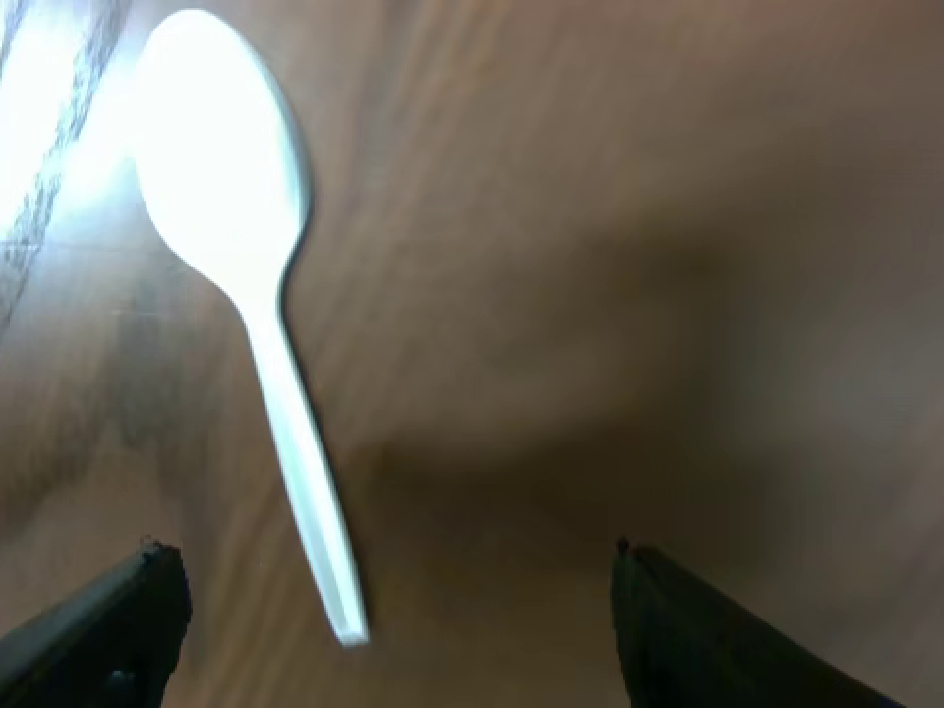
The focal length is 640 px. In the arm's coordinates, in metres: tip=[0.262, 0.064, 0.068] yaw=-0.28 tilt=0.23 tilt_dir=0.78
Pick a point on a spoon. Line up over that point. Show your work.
Spoon: at (219, 160)
Going straight down, the gripper lands at: (353, 404)
Error right in the image ~ -0.033 m
Error up in the image ~ 0.062 m
Image right, in the arm's axes = (cos(yaw), sin(yaw)) = (cos(-0.28), sin(-0.28)) = (0.961, -0.276)
Image up, in the arm's axes = (-sin(yaw), cos(yaw)) = (0.276, 0.961)
Move = error right * image right + error up * image up = -0.033 * (0.961, -0.276) + 0.062 * (0.276, 0.961) = (-0.015, 0.069) m
Goal = tip + move = (0.262, 0.064) + (-0.015, 0.069) = (0.247, 0.133) m
Distance to move = sqrt((-0.015)**2 + 0.069**2) = 0.071 m
Lined up already (within 0.02 m)? 0.071 >= 0.02, so no
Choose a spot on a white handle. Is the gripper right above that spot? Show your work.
White handle: at (301, 455)
Going straight down, the gripper lands at: (353, 404)
Error right in the image ~ -0.015 m
Error up in the image ~ -0.015 m
Image right, in the arm's axes = (cos(yaw), sin(yaw)) = (cos(-0.28), sin(-0.28)) = (0.961, -0.276)
Image up, in the arm's axes = (-sin(yaw), cos(yaw)) = (0.276, 0.961)
Move = error right * image right + error up * image up = -0.015 * (0.961, -0.276) + (-0.015) * (0.276, 0.961) = (-0.019, -0.010) m
Goal = tip + move = (0.262, 0.064) + (-0.019, -0.010) = (0.243, 0.054) m
Distance to move = sqrt((-0.019)**2 + (-0.010)**2) = 0.021 m
Lined up (within 0.02 m)? 0.021 >= 0.02, so no
